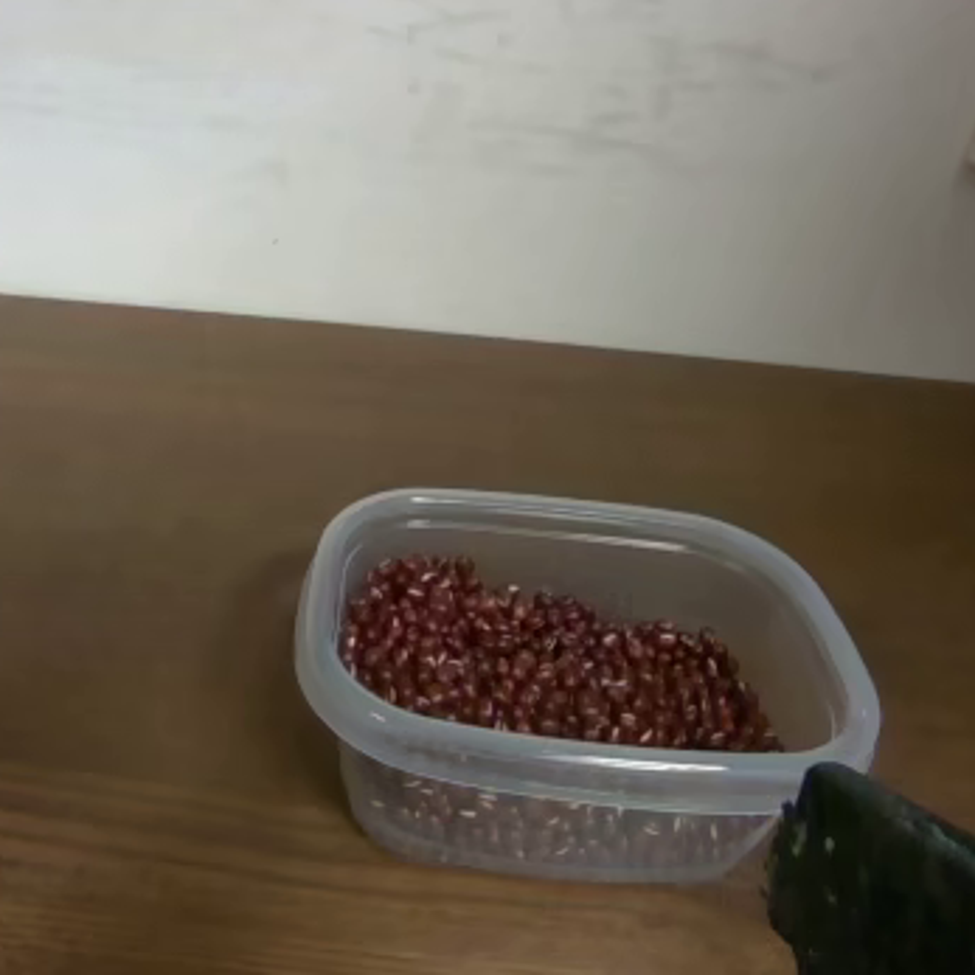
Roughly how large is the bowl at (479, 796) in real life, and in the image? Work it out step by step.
Real size ≈ 15.7 cm
Edges: (296, 662), (878, 720)
Size in the image = sqrt((878 - 296)^2 + (720 - 662)^2) = 585 px
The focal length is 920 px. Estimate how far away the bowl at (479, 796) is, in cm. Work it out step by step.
Depth = focal length * real size / size in the image = 920 * 15.7 / 585 = 24.7 cm
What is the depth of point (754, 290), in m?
0.600
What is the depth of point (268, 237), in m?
0.599
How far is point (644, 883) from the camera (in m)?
0.275
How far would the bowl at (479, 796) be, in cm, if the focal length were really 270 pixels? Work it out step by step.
Depth = focal length * real size / size in the image = 270 * 15.7 / 585 = 7.2 cm
